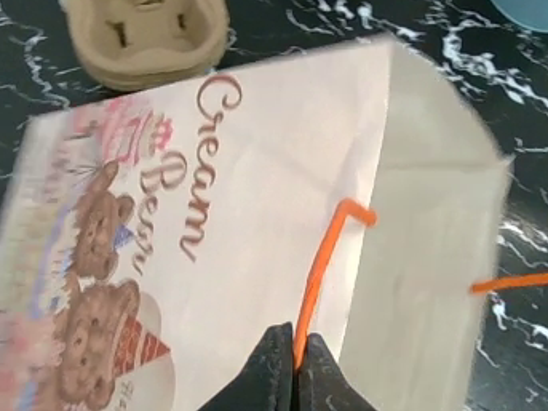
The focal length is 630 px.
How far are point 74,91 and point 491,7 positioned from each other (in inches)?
14.01

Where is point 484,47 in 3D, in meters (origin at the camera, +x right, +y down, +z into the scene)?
(0.181, -0.134, 0.537)

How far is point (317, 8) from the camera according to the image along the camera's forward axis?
0.53 meters

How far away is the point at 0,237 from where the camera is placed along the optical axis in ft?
1.52

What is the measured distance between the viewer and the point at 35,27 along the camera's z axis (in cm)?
51.0

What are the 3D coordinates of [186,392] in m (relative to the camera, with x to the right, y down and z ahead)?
(-0.045, 0.096, 0.316)

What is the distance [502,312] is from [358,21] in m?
0.27

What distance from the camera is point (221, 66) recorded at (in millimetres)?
513

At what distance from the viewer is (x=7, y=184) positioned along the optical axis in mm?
475

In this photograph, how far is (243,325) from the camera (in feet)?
1.01

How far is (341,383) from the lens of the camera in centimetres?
10.3

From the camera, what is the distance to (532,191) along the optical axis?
0.51m

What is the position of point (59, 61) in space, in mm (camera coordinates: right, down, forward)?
(-165, -110, 504)

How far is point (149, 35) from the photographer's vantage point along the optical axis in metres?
0.48

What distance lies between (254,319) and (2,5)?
0.36m
